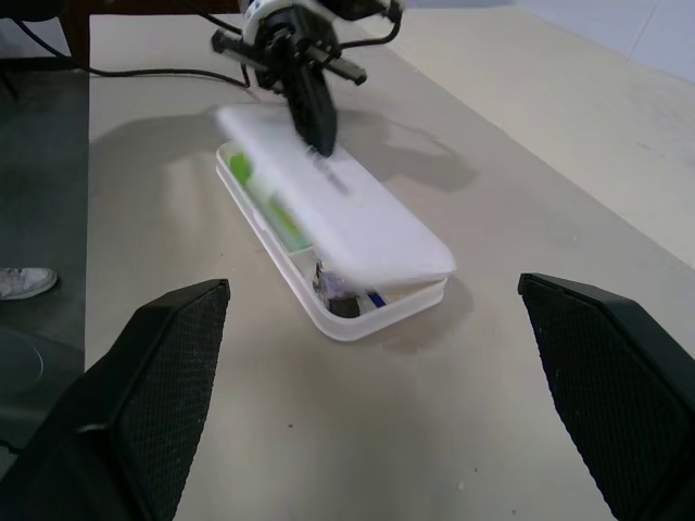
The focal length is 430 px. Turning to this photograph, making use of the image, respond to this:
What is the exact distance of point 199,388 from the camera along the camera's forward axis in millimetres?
81

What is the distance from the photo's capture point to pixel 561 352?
0.276 ft

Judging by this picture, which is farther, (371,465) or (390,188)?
(390,188)

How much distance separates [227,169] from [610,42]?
672mm

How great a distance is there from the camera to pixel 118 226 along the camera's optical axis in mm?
290

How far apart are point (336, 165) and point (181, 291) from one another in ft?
0.76

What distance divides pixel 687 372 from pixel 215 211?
294 mm

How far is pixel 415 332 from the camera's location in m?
0.24

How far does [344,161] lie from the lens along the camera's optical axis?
31.4 centimetres

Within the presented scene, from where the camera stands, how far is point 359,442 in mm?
194

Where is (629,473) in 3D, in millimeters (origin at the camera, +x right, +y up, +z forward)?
(44, -33, 65)

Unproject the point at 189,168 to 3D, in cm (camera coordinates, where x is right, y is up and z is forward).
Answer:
(-12.4, 7.4, 34.5)

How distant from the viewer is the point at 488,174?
0.38m

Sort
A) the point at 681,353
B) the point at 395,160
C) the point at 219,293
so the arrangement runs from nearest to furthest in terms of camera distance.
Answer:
1. the point at 681,353
2. the point at 219,293
3. the point at 395,160

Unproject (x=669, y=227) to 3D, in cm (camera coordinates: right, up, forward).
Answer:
(26.4, 2.6, 34.1)

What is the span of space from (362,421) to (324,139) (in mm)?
182

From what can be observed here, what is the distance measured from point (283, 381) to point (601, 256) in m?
0.24

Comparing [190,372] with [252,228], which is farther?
[252,228]

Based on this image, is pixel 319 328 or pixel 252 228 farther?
pixel 252 228

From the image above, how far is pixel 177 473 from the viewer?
0.07m

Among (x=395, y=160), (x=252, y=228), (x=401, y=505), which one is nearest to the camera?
(x=401, y=505)

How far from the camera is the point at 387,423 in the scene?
0.663 ft

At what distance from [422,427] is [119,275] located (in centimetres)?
19.6
